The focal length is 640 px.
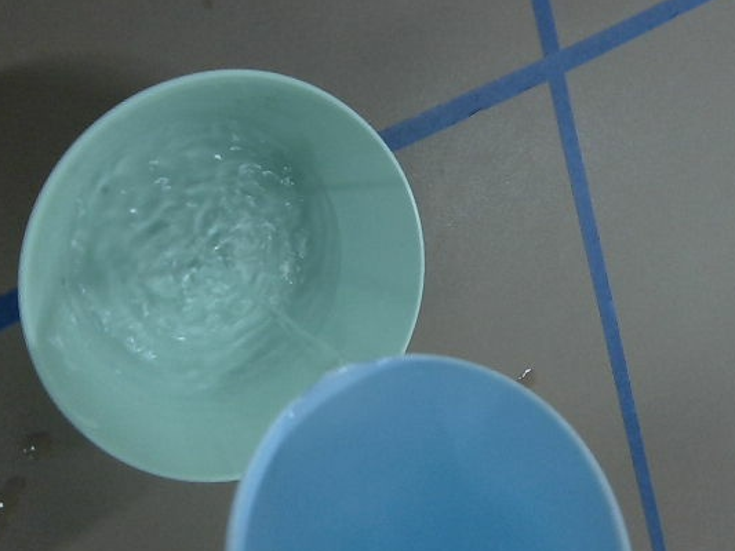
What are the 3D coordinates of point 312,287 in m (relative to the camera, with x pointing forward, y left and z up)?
(0.236, 0.020, -0.004)

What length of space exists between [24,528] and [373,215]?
15.6cm

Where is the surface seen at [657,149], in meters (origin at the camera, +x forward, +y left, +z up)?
(0.322, -0.146, 0.064)

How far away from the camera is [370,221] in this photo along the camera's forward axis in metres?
0.217

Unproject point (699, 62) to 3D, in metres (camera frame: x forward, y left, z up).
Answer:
(0.327, -0.170, 0.109)

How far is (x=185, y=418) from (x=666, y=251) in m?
0.261

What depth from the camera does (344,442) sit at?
0.525ft

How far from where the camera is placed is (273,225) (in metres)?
0.228

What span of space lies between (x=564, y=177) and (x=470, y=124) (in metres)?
0.059

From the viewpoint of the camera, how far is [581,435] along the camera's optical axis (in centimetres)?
33.1

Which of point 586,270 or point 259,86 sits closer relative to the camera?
point 259,86

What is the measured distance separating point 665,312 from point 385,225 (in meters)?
0.208

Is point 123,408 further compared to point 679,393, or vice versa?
point 679,393

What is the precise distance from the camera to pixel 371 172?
8.02 inches

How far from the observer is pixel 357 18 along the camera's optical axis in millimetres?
234

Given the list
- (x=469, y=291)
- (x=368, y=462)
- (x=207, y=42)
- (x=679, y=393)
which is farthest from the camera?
(x=679, y=393)

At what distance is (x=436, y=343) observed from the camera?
277mm

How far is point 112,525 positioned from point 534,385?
0.638 ft

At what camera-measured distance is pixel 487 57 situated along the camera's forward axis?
264 mm

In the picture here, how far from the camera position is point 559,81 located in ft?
0.933

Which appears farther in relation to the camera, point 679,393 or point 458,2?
point 679,393

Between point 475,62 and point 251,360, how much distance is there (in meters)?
0.150

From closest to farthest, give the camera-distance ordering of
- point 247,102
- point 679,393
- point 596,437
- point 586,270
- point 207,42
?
point 247,102, point 207,42, point 586,270, point 596,437, point 679,393
